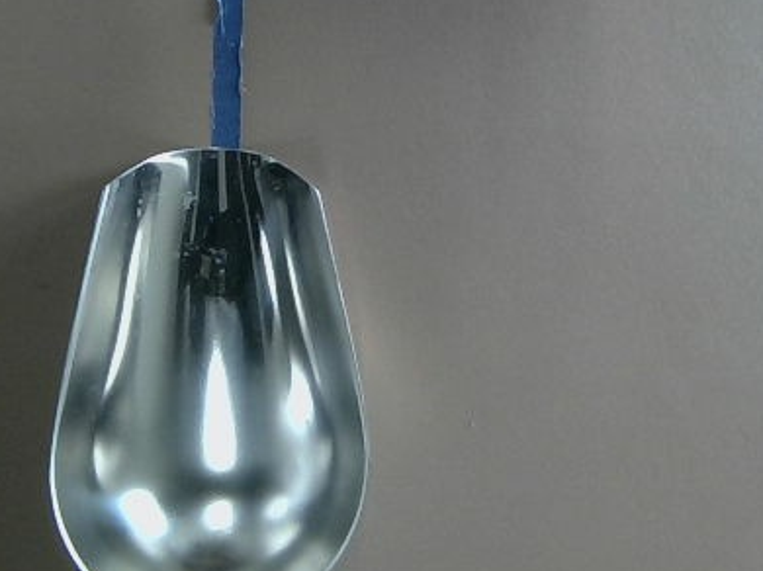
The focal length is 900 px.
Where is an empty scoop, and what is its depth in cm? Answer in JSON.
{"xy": [212, 386], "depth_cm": 29.3}
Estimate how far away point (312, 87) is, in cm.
31.4
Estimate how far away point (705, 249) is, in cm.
32.3
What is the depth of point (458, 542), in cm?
32.5
